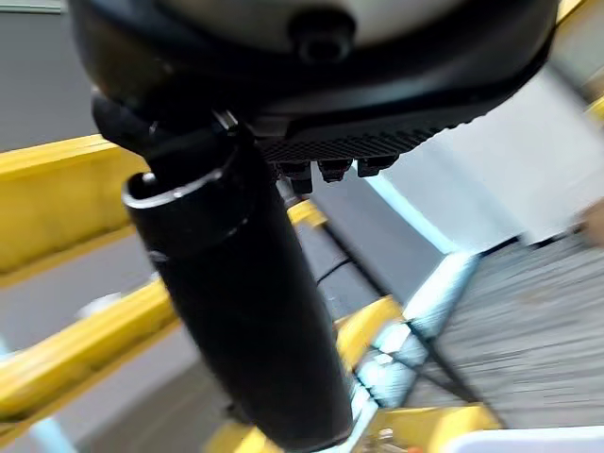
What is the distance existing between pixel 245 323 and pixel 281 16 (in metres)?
0.07

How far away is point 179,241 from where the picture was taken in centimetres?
6.4

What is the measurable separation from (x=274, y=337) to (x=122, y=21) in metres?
0.07

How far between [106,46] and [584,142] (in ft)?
6.02

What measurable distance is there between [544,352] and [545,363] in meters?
0.06

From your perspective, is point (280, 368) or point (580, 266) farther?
point (580, 266)

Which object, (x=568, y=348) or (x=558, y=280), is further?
(x=558, y=280)

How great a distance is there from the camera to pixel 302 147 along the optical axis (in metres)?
0.07

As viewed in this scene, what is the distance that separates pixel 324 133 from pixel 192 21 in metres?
0.03

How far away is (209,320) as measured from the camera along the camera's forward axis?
2.95 inches

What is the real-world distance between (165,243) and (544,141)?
1839 millimetres

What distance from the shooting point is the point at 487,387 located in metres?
1.11

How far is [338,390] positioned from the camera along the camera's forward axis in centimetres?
9.8

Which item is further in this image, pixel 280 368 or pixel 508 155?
pixel 508 155

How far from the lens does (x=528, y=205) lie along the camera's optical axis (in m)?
1.55

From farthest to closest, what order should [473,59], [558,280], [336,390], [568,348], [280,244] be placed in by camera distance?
1. [558,280]
2. [568,348]
3. [336,390]
4. [280,244]
5. [473,59]

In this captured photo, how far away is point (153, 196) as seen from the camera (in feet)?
0.20

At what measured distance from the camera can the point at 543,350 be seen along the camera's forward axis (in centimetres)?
104.4

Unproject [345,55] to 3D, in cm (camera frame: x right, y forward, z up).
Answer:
(0.7, 4.7, 3.0)

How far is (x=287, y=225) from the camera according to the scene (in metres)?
0.07

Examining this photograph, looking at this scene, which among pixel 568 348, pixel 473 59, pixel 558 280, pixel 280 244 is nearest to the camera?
pixel 473 59

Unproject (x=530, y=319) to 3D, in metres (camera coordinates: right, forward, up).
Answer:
(0.999, 1.243, -0.370)

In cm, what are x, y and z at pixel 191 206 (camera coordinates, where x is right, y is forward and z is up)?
(-2.4, 6.1, 0.6)
